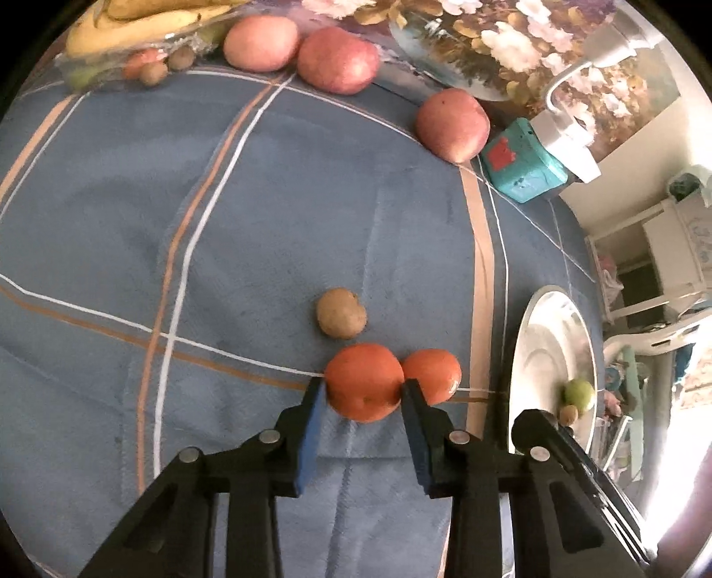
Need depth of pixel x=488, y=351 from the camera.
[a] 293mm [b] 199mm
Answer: [b] 199mm
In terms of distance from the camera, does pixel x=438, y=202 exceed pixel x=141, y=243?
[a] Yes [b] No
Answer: [a] Yes
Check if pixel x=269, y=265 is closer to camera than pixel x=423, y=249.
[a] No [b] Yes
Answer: [b] Yes
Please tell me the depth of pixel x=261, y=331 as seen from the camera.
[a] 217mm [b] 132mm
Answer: [b] 132mm
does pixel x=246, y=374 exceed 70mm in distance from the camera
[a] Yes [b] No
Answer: [a] Yes
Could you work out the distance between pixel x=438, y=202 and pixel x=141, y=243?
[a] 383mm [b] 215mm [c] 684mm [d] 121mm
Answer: [b] 215mm
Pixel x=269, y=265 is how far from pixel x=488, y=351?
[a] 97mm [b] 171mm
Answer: [b] 171mm
